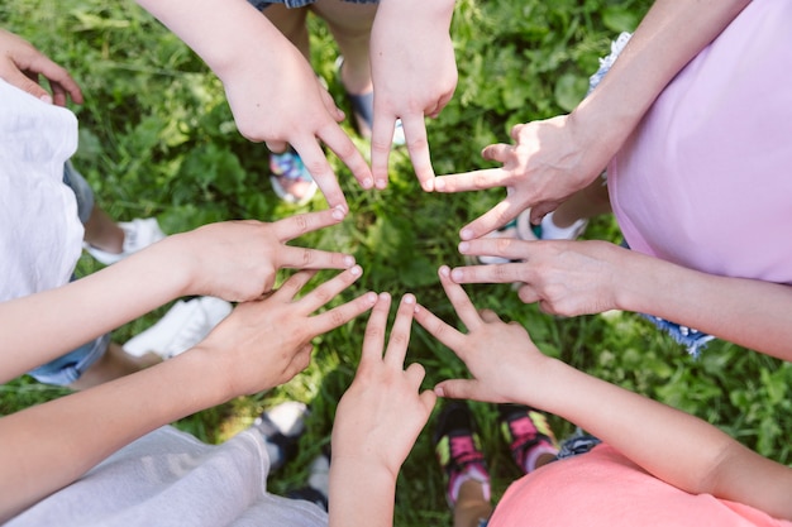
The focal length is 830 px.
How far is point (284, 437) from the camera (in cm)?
130.0
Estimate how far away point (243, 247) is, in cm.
97.6
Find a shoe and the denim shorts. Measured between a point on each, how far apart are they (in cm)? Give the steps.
Shoe: pixel (180, 327), depth ≈ 132.7 cm
Denim shorts: pixel (71, 363), depth ≈ 102.5 cm
Offset in the image plane ≈ 6.0 cm
Depth offset = 132.7 - 102.5 = 30.2 cm
Total distance = √(offset in the image plane² + depth offset²) = √(6.0² + 30.2²) = 30.8 cm
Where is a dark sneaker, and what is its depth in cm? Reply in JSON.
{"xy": [459, 450], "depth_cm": 127.3}
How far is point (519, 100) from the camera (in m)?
1.426
